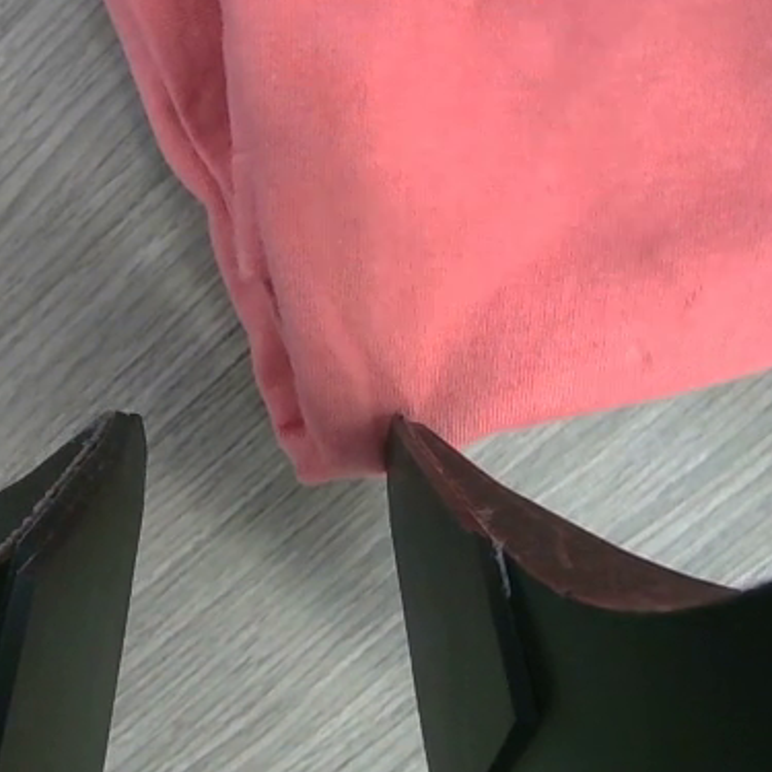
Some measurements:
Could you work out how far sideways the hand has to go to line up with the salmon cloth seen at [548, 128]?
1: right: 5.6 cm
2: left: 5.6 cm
1
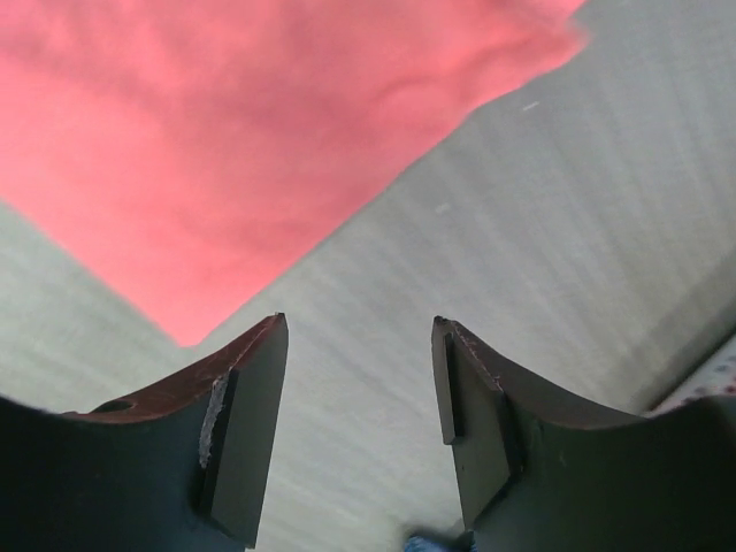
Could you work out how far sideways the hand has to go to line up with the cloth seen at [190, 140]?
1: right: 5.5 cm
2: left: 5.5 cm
2
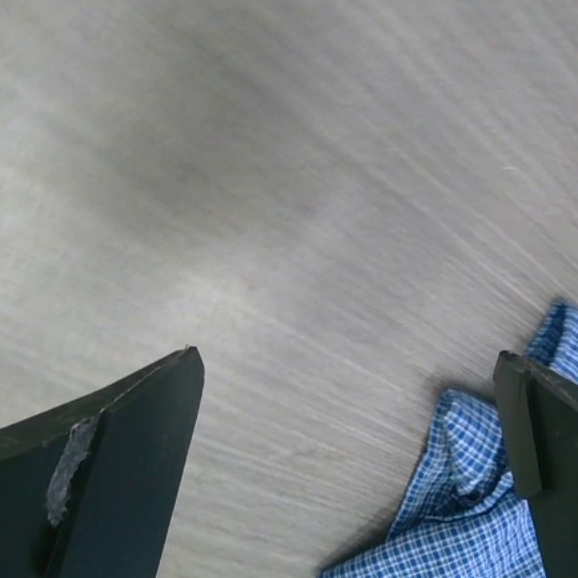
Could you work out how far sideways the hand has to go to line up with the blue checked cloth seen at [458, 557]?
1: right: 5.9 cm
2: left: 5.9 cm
1
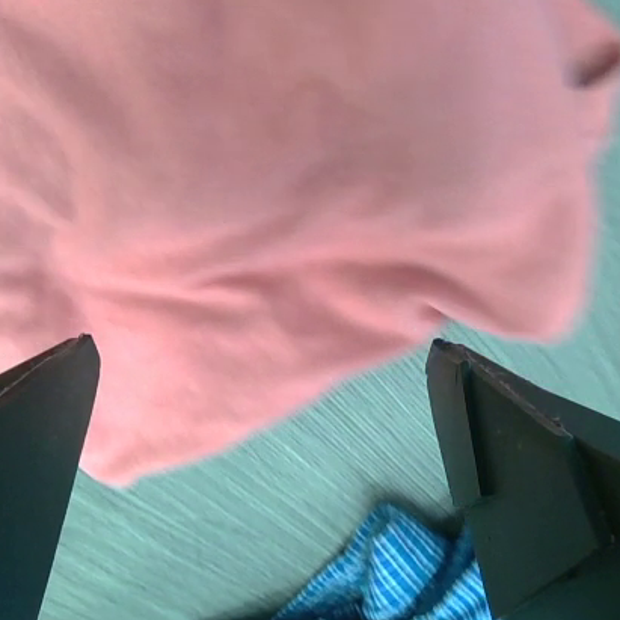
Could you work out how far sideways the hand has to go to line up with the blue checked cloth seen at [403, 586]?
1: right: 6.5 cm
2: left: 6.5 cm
1
